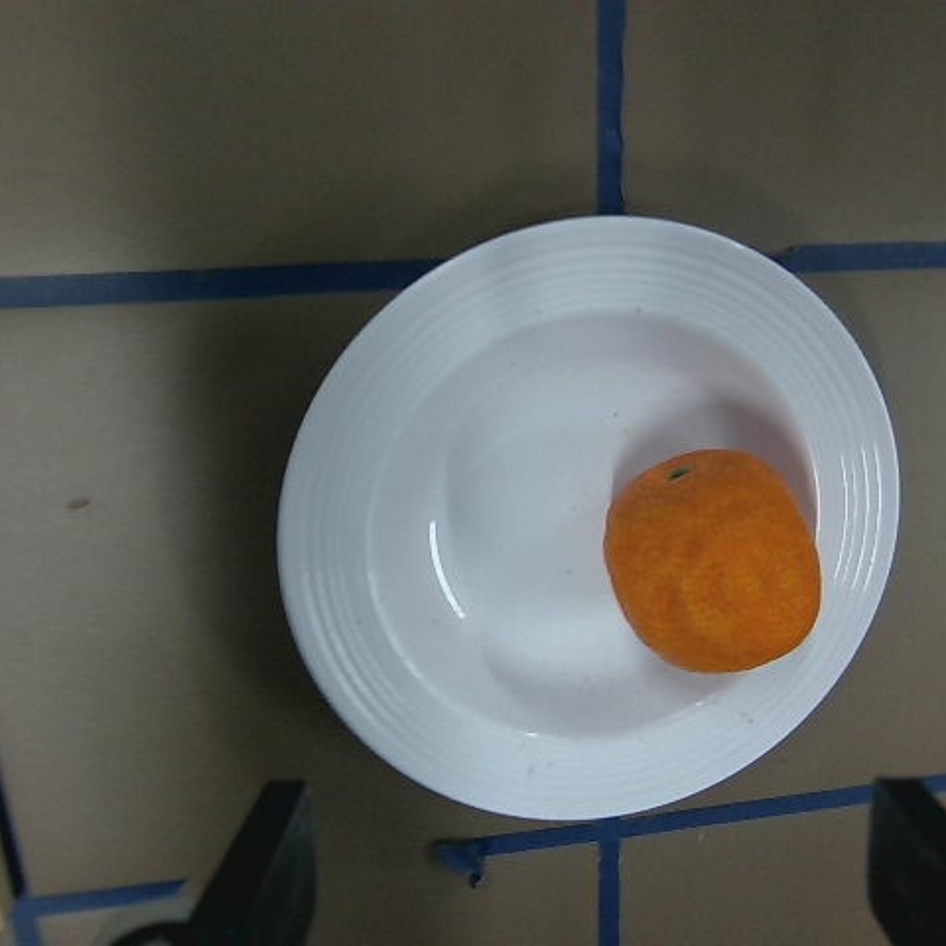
Looking at this photo, what's the depth of the plate seen at column 466, row 570?
Options: 63.3 cm | 35.8 cm | 112.1 cm | 198.4 cm
Answer:
35.8 cm
Judging by the image, how wide do you think the plate seen at column 466, row 570 is?
Options: 50.7 cm | 108.5 cm | 11.1 cm | 23.7 cm
Answer:
23.7 cm
